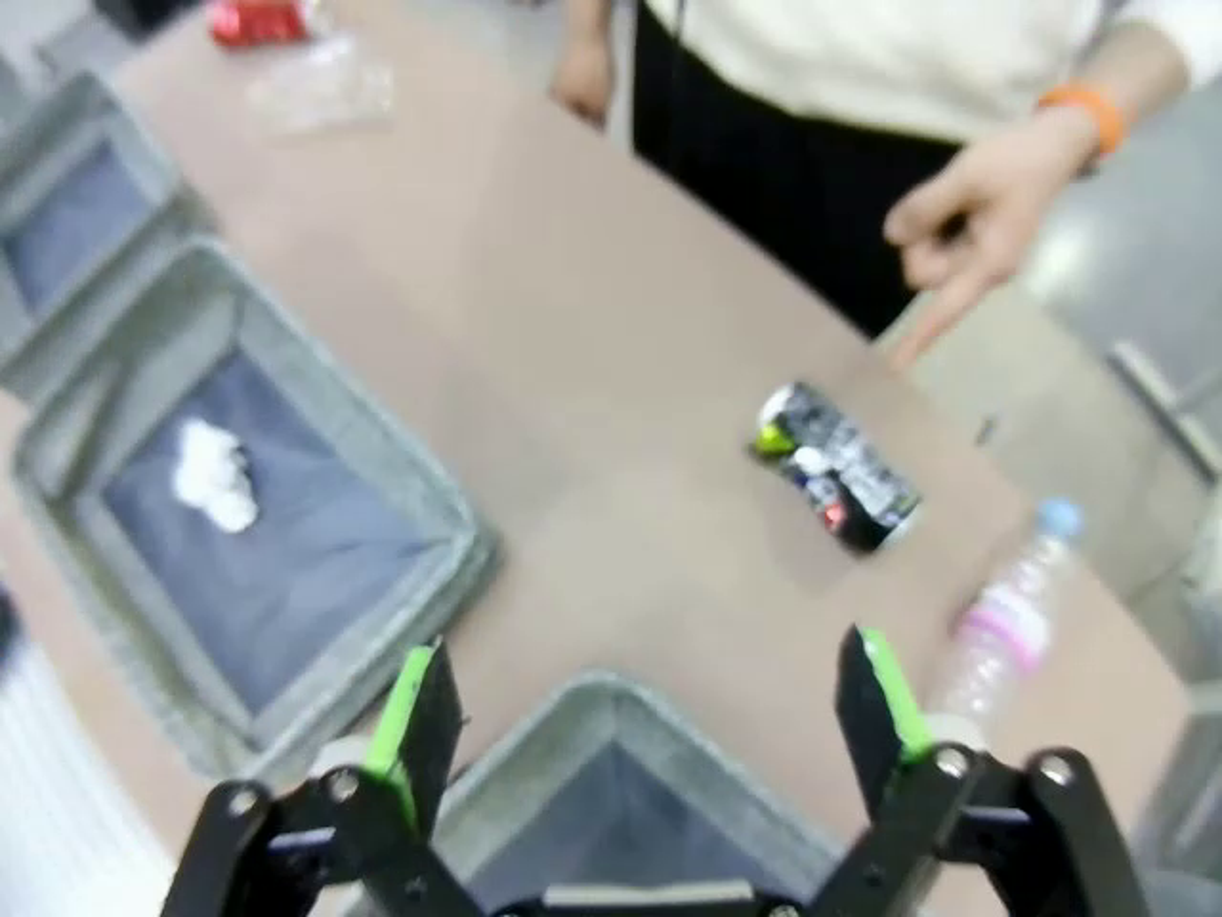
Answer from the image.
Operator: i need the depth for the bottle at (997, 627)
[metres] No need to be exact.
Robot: Roughly 0.37 m.
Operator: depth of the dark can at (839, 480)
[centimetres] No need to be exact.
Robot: Roughly 40 cm.
